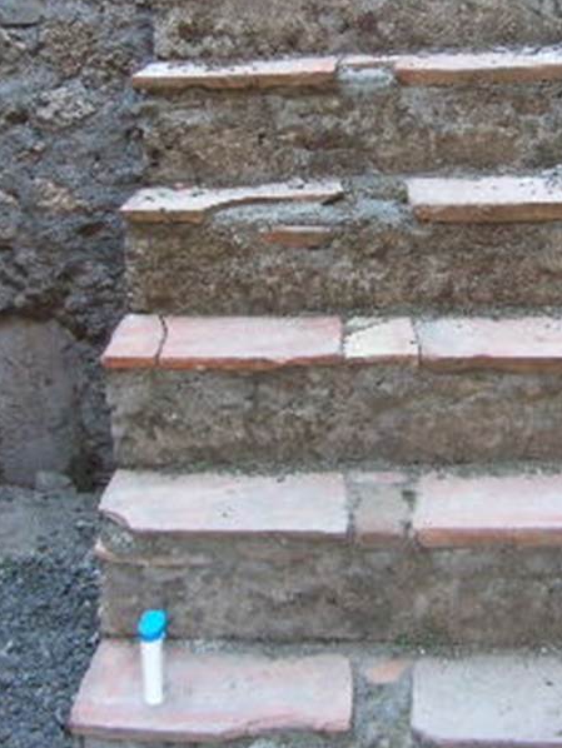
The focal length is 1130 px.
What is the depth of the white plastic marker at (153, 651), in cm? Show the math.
Edge pixels: (153, 609), (150, 706)
Physical span across the view ≈ 15.6 cm
Apparent span = sqrt((153 - 150)^2 + (706 - 609)^2) = 97 px
Distance from the camera = focal length * physical span / apparent span = 1130 * 15.6 / 97 = 181.7 cm
